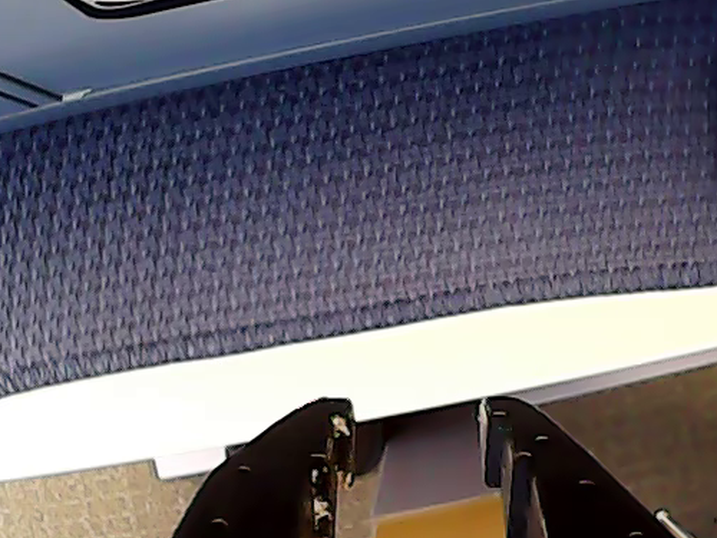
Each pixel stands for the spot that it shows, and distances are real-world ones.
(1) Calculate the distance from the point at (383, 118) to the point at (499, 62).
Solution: It's about 50 mm.
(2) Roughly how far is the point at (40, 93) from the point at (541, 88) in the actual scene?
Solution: Around 190 mm, point to point.
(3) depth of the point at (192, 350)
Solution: Roughly 382 mm.
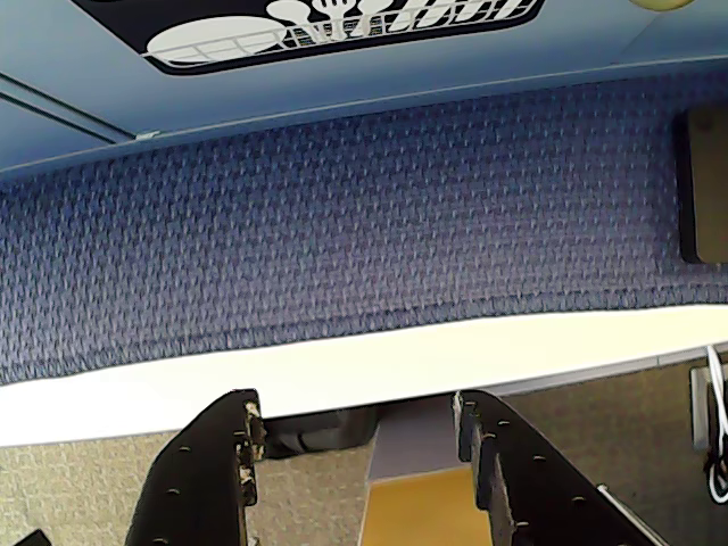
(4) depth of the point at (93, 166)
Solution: Roughly 366 mm.
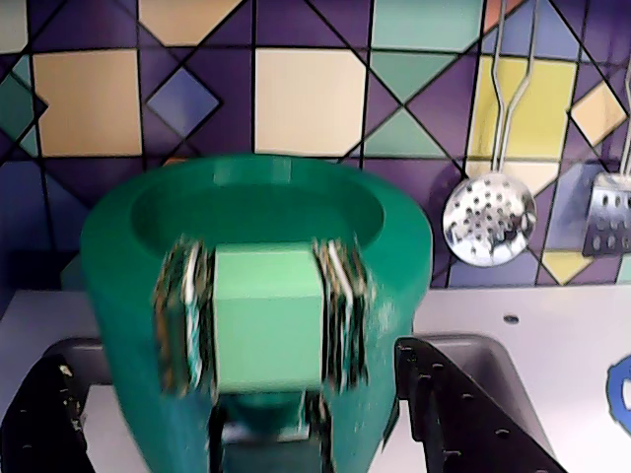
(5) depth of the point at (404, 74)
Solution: Roughly 316 mm.
